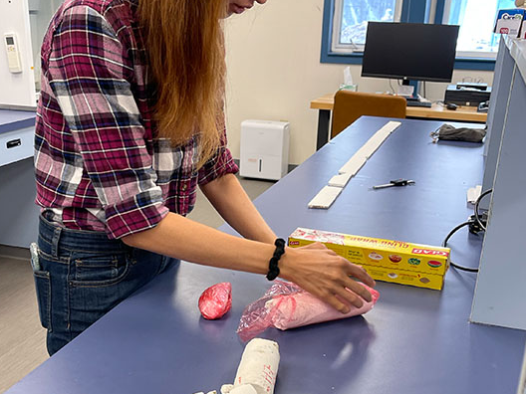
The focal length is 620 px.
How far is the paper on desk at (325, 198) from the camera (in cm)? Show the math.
Endpoints: (308, 206), (342, 188)
Real size ≈ 12.4 cm
Apparent size = √((342 − 308)² + (206 − 188)²) = 38 px
Depth = focal length × real size / apparent size = 620 × 12.4 / 38 = 202.3 cm
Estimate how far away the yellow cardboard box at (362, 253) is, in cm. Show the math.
Endpoints: (288, 245), (450, 266)
Real size ≈ 36.3 cm
Apparent size = √((450 − 288)² + (266 − 245)²) = 163 px
Depth = focal length × real size / apparent size = 620 × 36.3 / 163 = 138.1 cm
